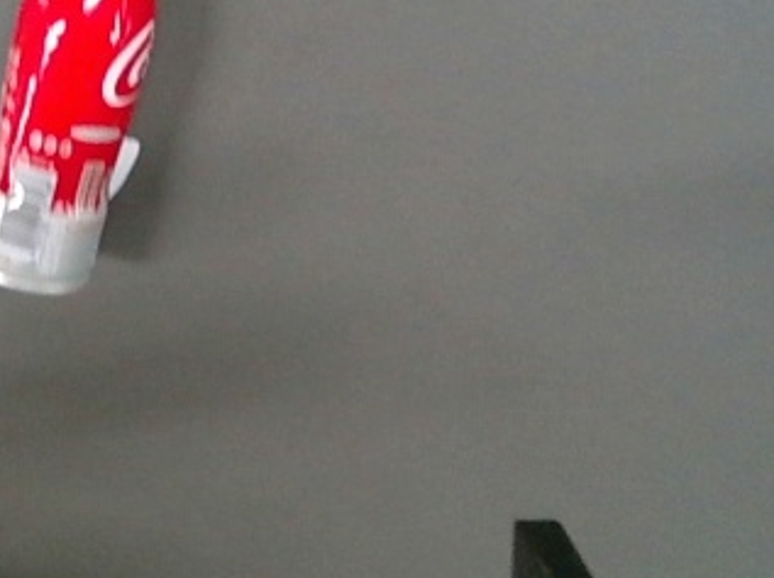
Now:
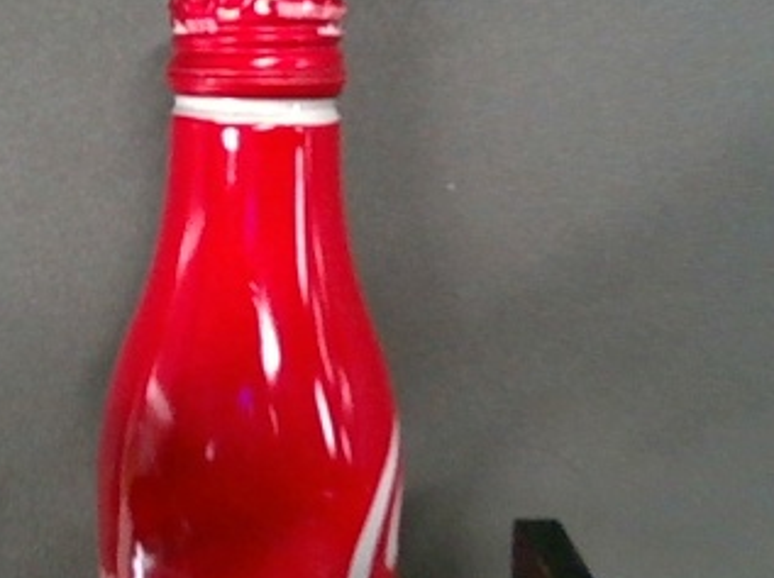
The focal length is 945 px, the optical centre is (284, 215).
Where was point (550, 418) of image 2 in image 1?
[239, 67]
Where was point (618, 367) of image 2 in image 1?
[278, 52]
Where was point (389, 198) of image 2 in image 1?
out of view
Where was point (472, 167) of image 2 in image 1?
out of view
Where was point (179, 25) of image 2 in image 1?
out of view
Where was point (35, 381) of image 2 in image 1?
out of view
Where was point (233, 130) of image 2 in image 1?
out of view
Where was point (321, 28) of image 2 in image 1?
out of view
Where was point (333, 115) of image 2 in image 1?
out of view
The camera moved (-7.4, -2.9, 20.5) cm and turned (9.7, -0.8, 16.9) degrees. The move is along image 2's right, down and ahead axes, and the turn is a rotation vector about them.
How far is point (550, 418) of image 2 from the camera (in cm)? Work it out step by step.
Match in image 1: (239, 67)
Lens distortion: small
With the camera's turn undone = (239, 67) rotated by (-9.7, 0.8, -16.9) degrees = (235, 243)
Parallax in x = 235 − 550 = -315 px
Pixels from centre = 235 − 284 = -49 px
Depth = (focal length × move right − pixels from centre × move ahead) / parallax = (945 × (-7.4) − (-49) × 20.5) / (-315) = (-6993 − (-1004.5)) / (-315) = -5988.5 / (-315) = 19.0 cm
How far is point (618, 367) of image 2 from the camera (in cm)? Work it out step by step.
Match in image 1: (278, 52)
Lens distortion: small
With the camera's turn undone = (278, 52) rotated by (-9.7, 0.8, -16.9) degrees = (268, 218)
Parallax in x = 268 − 618 = -350 px
Pixels from centre = 268 − 284 = -16 px
Depth = (focal length × move right − pixels from centre × move ahead) / parallax = (945 × (-7.4) − (-16) × 20.5) / (-350) = (-6993 − (-328)) / (-350) = -6665 / (-350) = 19.0 cm
